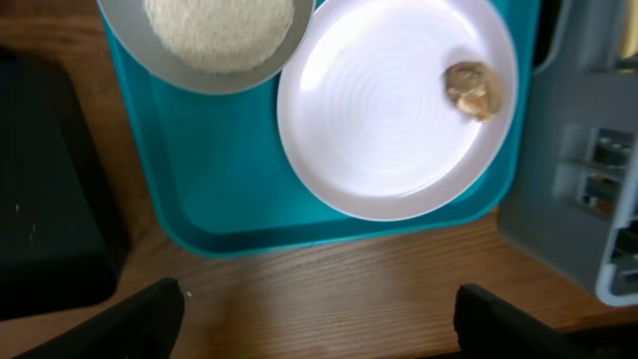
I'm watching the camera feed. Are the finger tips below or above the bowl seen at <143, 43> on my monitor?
below
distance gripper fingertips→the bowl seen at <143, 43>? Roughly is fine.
19 centimetres
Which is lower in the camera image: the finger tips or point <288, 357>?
point <288, 357>
